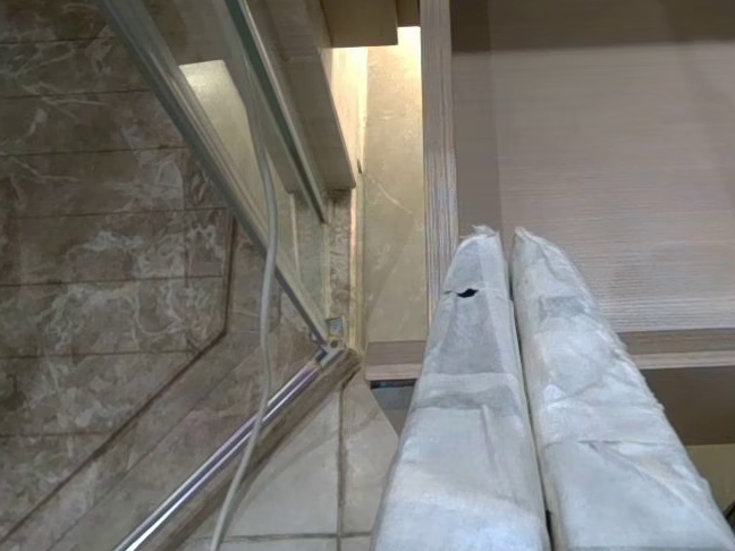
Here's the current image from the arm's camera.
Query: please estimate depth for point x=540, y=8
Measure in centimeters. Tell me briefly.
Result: Relative to the camera, point x=540, y=8 sits at a depth of 58.0 centimeters.
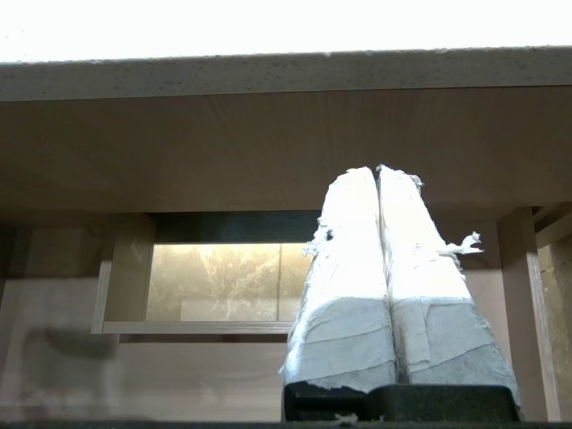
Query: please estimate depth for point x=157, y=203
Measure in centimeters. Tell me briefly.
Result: Relative to the camera, point x=157, y=203 sits at a depth of 57.8 centimeters.
